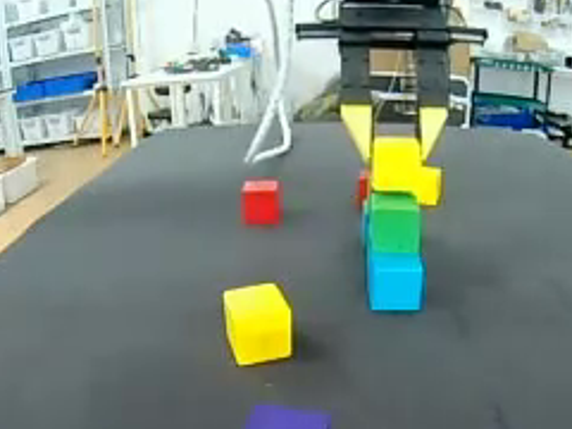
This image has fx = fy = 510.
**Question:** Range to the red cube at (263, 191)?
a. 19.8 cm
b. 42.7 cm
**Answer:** b

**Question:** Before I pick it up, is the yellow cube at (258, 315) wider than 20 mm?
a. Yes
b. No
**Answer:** a

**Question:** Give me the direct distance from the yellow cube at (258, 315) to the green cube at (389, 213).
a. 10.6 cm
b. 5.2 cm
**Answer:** a

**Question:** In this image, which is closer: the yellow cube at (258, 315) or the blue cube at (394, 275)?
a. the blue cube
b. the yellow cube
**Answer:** b

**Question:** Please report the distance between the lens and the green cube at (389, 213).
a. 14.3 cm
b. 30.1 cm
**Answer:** b

